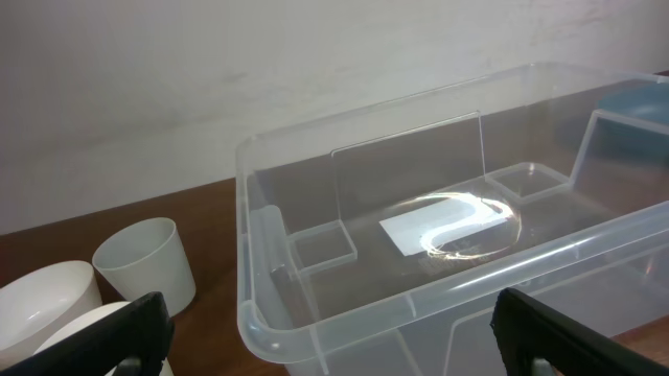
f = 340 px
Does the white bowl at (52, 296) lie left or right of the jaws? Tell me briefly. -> Easy: left.
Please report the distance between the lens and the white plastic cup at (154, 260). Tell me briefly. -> That's 301 mm.
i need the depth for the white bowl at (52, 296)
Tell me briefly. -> The depth is 370 mm.
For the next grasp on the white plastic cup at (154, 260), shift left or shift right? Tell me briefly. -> That's left.
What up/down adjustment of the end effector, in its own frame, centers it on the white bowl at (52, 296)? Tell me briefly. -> Move 197 mm down.
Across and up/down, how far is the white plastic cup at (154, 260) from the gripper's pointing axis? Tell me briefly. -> The gripper should go 162 mm left and 118 mm down.
